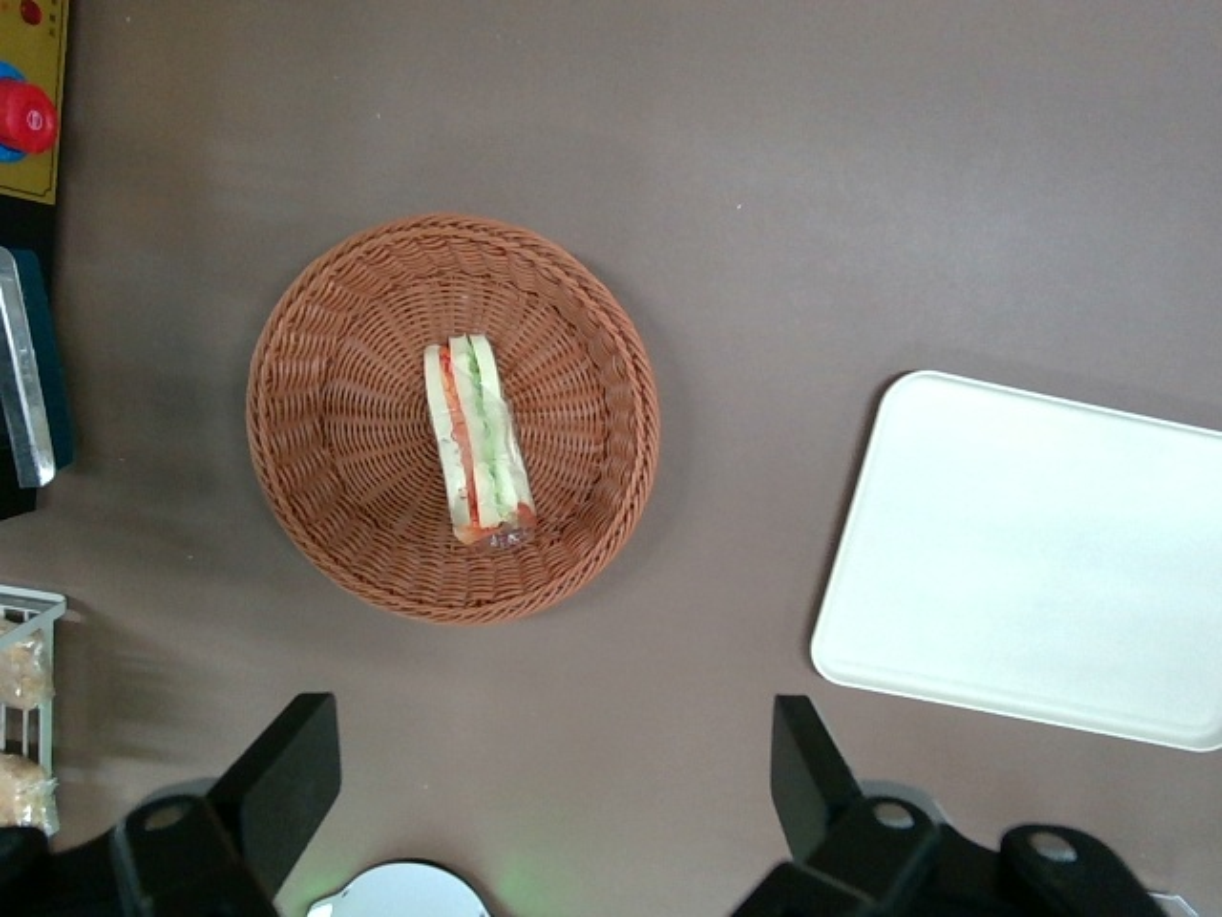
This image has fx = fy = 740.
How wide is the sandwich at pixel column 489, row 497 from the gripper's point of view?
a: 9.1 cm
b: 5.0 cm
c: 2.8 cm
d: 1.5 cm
b
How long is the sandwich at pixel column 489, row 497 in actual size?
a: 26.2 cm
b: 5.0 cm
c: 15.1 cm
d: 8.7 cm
c
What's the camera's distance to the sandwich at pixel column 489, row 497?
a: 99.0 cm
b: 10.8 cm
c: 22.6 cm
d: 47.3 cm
d
